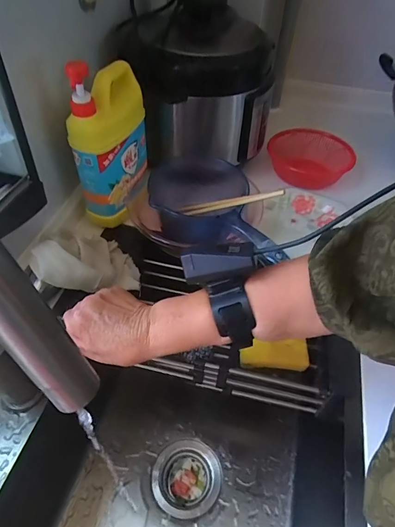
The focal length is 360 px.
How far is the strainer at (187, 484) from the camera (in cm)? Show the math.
Edges: (186, 438), (186, 520)
Physical size ≈ 13.1 cm
Size in the image = 520 − 438 = 82 px
Depth = focal length × physical size ÷ size in the image = 360 × 13.1 ÷ 82 = 57.5 cm
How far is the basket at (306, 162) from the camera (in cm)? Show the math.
Edges: (269, 156), (356, 156)
Physical size ≈ 18.2 cm
Size in the image = 356 − 269 = 87 px
Depth = focal length × physical size ÷ size in the image = 360 × 18.2 ÷ 87 = 75.3 cm
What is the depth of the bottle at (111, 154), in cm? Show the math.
Edges: (102, 68), (111, 227)
Physical size ≈ 25.5 cm
Size in the image = √((111 − 102)² + (227 − 68)²) = 159 px
Depth = focal length × physical size ÷ size in the image = 360 × 25.5 ÷ 159 = 57.7 cm
